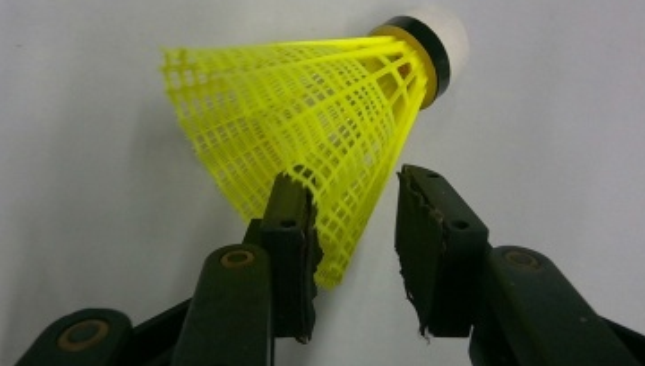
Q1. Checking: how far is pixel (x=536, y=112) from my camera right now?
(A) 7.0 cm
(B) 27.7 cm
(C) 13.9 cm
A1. (C) 13.9 cm

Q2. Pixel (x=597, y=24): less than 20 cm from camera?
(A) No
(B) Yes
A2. (B) Yes

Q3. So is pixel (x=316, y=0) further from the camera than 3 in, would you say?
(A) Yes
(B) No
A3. (A) Yes

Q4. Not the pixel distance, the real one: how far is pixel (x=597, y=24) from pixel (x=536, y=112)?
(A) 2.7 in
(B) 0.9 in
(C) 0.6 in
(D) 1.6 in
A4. (D) 1.6 in

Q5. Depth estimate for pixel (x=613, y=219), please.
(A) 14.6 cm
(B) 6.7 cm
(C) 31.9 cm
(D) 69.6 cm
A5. (A) 14.6 cm

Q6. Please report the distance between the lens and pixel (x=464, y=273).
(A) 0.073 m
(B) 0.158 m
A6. (A) 0.073 m

